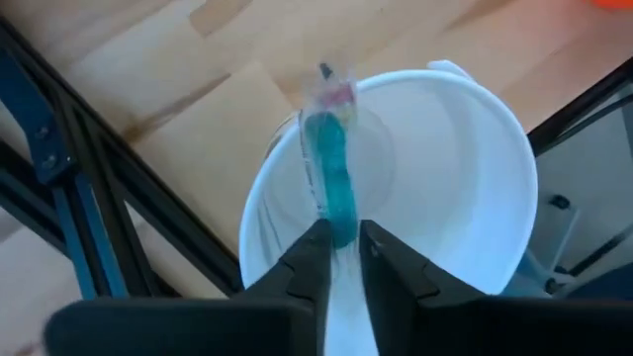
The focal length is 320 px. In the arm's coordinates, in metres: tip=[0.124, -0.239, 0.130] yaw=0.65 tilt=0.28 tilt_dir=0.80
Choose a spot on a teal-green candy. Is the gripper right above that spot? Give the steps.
Teal-green candy: pixel (331, 172)
Spot straight below the gripper: (348, 236)
Offset right in the picture ≈ -0.003 m
Offset up in the picture ≈ 0.020 m
Picture right, in the arm's axes = (cos(yaw), sin(yaw)) = (cos(0.65), sin(0.65)) = (0.796, 0.605)
Picture up, in the arm's axes = (-sin(yaw), cos(yaw)) = (-0.605, 0.796)
Move = offset right * picture right + offset up * picture up = -0.003 * (0.796, 0.605) + 0.020 * (-0.605, 0.796) = (-0.014, 0.014) m
Target = tip + move = (0.124, -0.239) + (-0.014, 0.014) = (0.110, -0.225) m
Length of the move = sqrt((-0.014)^2 + 0.014^2) = 0.01980 m
Lined up (within 0.02 m)? 0.01980 < 0.02, so yes
